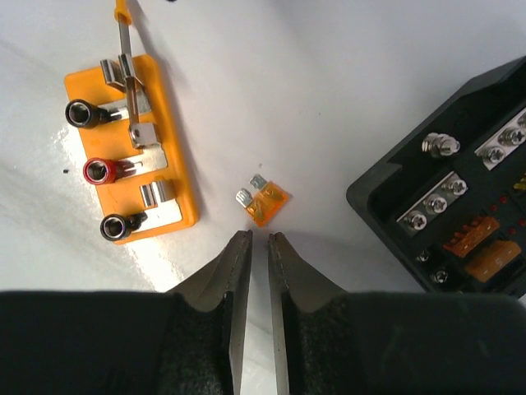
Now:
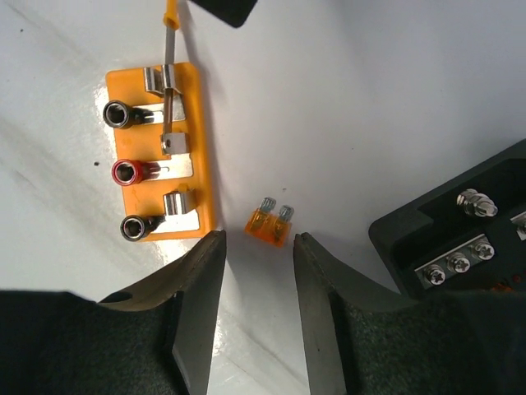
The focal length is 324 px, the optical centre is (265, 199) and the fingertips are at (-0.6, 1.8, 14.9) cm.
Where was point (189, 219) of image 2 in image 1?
[170, 211]
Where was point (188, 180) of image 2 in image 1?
[163, 172]
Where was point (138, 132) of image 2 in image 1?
[105, 131]
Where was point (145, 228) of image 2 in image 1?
[126, 226]
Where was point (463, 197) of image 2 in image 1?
[426, 143]
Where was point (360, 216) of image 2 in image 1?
[335, 181]
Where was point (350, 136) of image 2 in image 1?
[313, 102]
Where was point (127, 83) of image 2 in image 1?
[87, 83]
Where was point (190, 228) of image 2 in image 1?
[173, 220]
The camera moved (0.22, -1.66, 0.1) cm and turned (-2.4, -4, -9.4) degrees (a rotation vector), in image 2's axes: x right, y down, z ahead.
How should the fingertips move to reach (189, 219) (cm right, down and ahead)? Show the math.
Match in image 1: (170, 211)
Lens distortion: small
Corrected for the turn = (170, 211) rotated by (2.4, 4, 9.4) degrees = (194, 184)
Parallax in y = 184 - 219 = -35 px
Pixels from centre = 184 - 199 = -15 px
Depth = (focal length * move down - pixels from centre * move ahead) / parallax = (324 * (-1.66) - (-15) * 0.1) / (-35) = (-537.84 - (-1.5)) / (-35) = -536.34 / (-35) = 15.3 cm
Right of the camera = (x - centre x) * depth / focal length = (189 - 265) * 15.3 / 324 = -3.6 cm
Down from the camera = (y - centre y) * depth / focal length = (219 - 199) * 15.3 / 324 = 0.9 cm
Offset = (right, down, depth) - fingertips = (-3.6, 0.9, 15.3) - (-0.6, 1.8, 14.9) = (-3.0, -0.9, 0.4) cm
Between the fingers? maybe
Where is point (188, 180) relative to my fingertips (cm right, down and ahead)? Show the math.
Match in image 1: (163, 172)
Lens distortion: small
Corrected for the turn = (163, 172) rotated by (2.4, 4, 9.4) degrees = (194, 145)
Parallax in y = 145 - 180 = -35 px
Pixels from centre = 145 - 199 = -54 px
Depth = (focal length * move down - pixels from centre * move ahead) / parallax = (324 * (-1.66) - (-54) * 0.1) / (-35) = (-537.84 - (-5.4)) / (-35) = -532.44 / (-35) = 15.2 cm
Right of the camera = (x - centre x) * depth / focal length = (188 - 265) * 15.2 / 324 = -3.6 cm
Down from the camera = (y - centre y) * depth / focal length = (180 - 199) * 15.2 / 324 = -0.9 cm
Offset = (right, down, depth) - fingertips = (-3.6, -0.9, 15.2) - (-0.6, 1.8, 14.9) = (-3.0, -2.7, 0.3) cm
Between the fingers? no
